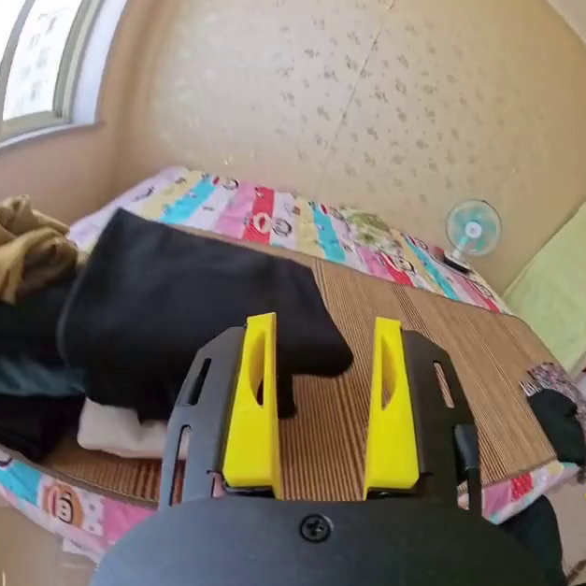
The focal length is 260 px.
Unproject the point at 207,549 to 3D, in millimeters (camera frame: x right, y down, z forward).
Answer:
(-20, 51, 37)

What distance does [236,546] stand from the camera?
3.8 centimetres

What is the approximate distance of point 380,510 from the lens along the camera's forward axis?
0.04 metres

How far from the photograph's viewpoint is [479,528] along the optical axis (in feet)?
0.11

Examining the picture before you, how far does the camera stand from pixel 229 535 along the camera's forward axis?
40mm

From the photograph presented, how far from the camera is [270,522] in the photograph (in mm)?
42

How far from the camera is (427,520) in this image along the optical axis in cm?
3.8

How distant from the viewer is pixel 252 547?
38 mm

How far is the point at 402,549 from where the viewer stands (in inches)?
1.32

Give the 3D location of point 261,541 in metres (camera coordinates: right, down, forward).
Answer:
(-0.008, 0.050, 0.039)

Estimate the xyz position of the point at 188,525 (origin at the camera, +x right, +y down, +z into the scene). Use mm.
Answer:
(-25, 49, 42)

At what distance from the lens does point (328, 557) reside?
0.04 meters
